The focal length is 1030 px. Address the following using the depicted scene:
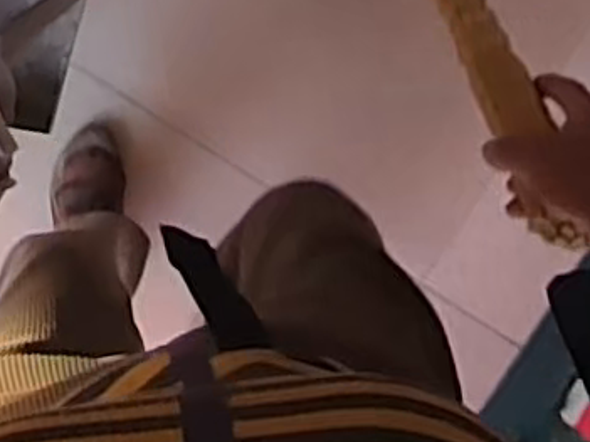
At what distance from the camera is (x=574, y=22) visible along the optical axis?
1.48 meters

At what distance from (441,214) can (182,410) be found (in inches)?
42.68

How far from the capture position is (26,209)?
1.29 meters

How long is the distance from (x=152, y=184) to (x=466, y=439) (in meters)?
1.04

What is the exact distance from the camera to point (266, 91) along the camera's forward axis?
4.537ft

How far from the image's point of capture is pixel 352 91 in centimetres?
138.5

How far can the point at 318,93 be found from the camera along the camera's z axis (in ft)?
4.55

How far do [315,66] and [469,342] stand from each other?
0.42 meters

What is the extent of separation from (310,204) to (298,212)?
13 mm

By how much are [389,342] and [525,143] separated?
0.16m

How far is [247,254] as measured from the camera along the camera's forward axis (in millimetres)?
876

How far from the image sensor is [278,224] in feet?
2.91

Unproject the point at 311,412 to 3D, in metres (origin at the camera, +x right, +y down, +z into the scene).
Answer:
(0.005, 0.066, 0.371)

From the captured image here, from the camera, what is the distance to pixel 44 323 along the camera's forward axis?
2.552 feet

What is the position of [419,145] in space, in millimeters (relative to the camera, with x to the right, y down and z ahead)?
(162, -103, 1404)

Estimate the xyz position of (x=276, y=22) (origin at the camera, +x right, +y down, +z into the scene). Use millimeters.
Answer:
(-25, -263, 1354)

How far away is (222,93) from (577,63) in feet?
1.65

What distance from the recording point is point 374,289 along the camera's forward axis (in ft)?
2.46
